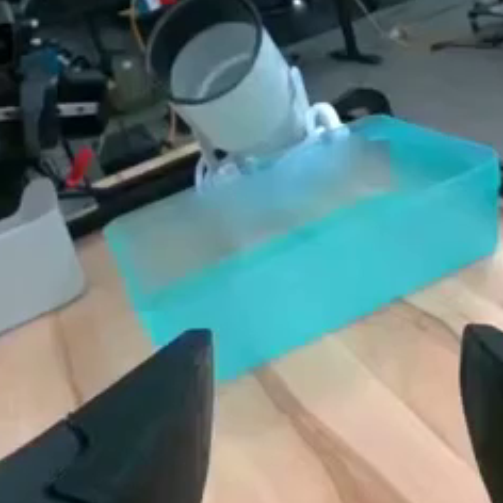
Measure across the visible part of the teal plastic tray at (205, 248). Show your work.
Actual span ≈ 24.0 cm
Opposite edges: (139, 313), (498, 166)
Apparent span = √((498 - 139)² + (313 - 166)²) = 388 px
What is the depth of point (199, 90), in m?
0.605
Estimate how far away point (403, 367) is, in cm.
39.3
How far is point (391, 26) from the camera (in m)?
4.684
